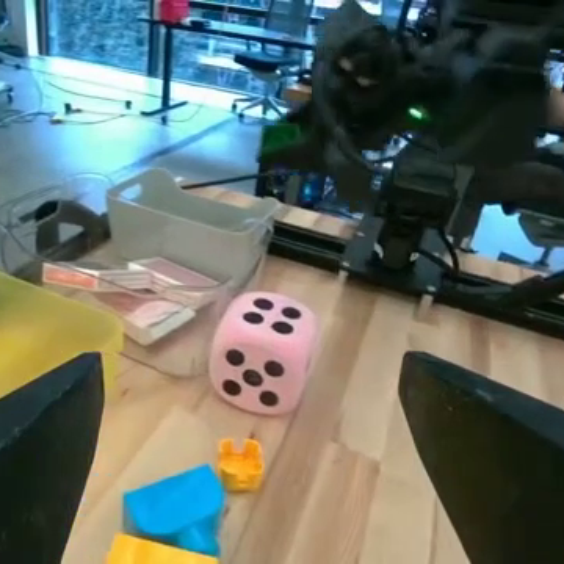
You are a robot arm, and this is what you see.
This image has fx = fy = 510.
<question>Please tell me whether the orange block located at (240, 464) or the blue block located at (174, 508) is farther from the camera.</question>
<answer>The orange block.</answer>
<question>I need the width of the die located at (265, 339). Use millimetres.</question>
<answer>80 mm.</answer>
<question>Estimate the distance between the camera and the die located at (265, 339). Use millimetres.</question>
<answer>406 mm.</answer>
